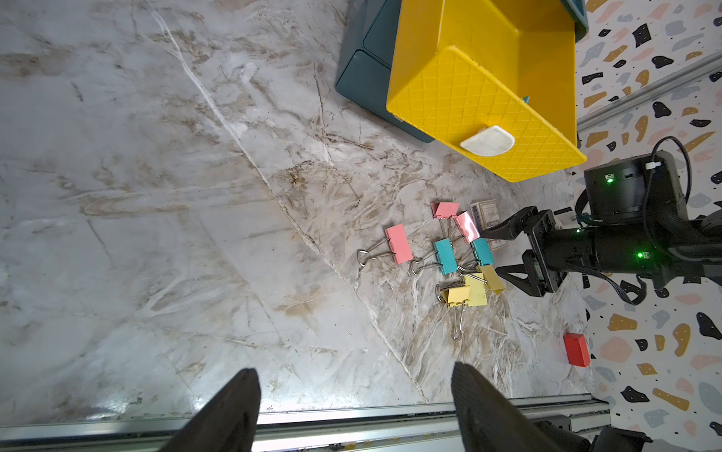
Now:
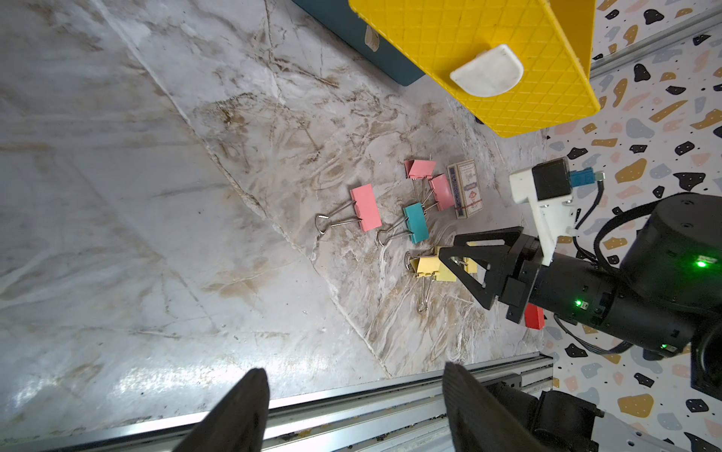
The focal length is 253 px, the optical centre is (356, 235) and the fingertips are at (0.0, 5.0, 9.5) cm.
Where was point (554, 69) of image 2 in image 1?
[539, 136]
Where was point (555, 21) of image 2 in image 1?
[530, 109]
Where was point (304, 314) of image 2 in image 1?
[349, 334]
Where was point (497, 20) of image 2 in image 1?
[489, 111]
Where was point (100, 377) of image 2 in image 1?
[203, 373]
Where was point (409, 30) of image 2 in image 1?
[427, 119]
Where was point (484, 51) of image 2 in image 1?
[483, 128]
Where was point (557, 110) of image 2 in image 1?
[551, 161]
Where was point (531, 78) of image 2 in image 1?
[523, 142]
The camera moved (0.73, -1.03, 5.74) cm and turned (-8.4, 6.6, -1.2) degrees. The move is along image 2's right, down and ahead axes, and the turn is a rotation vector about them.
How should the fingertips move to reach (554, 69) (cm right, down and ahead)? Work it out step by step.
Match in image 1: (539, 136)
Lens distortion: small
Without the rotation = (539, 136) rotated by (8.4, -6.6, 1.2) degrees = (511, 103)
Parallax in x = 511 - 554 = -43 px
Pixels from centre = 511 - 356 = 155 px
Depth = (focal length * move right - pixels from centre * move ahead) / parallax = (253 * 0.73 - 155 * 5.74) / (-43) = (184.69 - 889.7) / (-43) = -705.01 / (-43) = 16.4 cm
Right of the camera: about 12.8 cm
Down from the camera: about -10.0 cm
From the fingertips = (right, down, depth) - fingertips = (12.8, -10.0, 16.4) - (0.0, 5.0, 9.5) = (12.8, -15.0, 6.9) cm
Between the fingers? no
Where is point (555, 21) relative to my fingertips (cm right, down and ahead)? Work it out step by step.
Match in image 1: (530, 109)
Lens distortion: small
Without the rotation = (530, 109) rotated by (8.4, -6.6, 1.2) degrees = (505, 74)
Parallax in y = 74 - 21 = 53 px
Pixels from centre = 74 - 235 = -161 px
Depth = (focal length * move down - pixels from centre * move ahead) / parallax = (253 * (-1.03) - (-161) * 5.74) / 53 = (-260.59 - (-924.14)) / 53 = 663.55 / 53 = 12.5 cm
Right of the camera: about 9.8 cm
Down from the camera: about -9.9 cm
From the fingertips = (right, down, depth) - fingertips = (9.8, -9.9, 12.5) - (0.0, 5.0, 9.5) = (9.8, -14.9, 3.0) cm
Between the fingers? no
